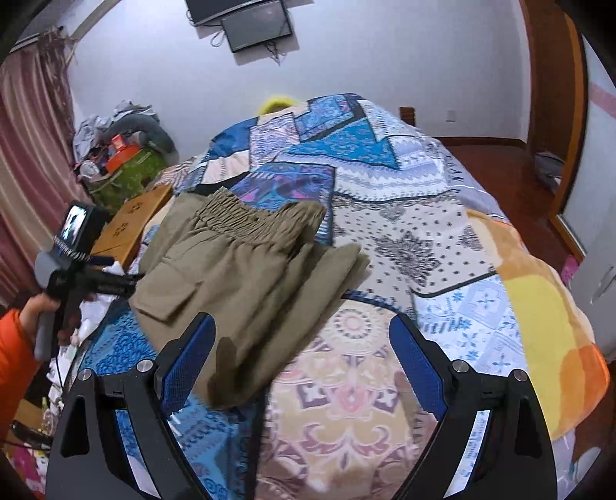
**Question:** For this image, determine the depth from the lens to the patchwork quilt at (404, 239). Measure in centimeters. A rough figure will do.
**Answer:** approximately 34 centimeters

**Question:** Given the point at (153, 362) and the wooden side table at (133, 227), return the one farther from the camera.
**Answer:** the wooden side table at (133, 227)

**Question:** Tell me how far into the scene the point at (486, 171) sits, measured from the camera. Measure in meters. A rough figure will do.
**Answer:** approximately 1.21 meters

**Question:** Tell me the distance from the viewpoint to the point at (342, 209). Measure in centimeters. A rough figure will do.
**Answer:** approximately 39 centimeters

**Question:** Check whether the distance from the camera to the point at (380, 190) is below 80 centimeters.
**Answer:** yes

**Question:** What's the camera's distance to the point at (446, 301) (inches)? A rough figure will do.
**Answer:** approximately 9 inches

